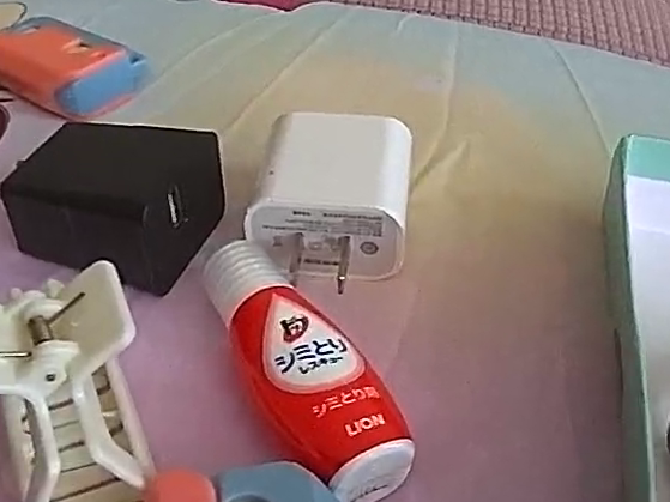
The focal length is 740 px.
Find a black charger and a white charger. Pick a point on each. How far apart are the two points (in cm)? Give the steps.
Black charger: pixel (118, 203), depth ≈ 18.1 cm
White charger: pixel (333, 197), depth ≈ 18.5 cm
Difference in the image plane ≈ 5.5 cm
Depth difference = 18.5 - 18.1 = 0.4 cm
Straight-line distance = √(difference in the image plane² + depth difference²) = √(5.5² + 0.4²) = 5.5 cm
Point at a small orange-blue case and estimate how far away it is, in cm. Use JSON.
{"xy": [70, 65], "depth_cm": 25.2}
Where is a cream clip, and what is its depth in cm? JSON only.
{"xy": [64, 401], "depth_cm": 13.8}
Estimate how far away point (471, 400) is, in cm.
17.0
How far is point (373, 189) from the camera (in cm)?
18.7
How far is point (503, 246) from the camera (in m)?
0.202
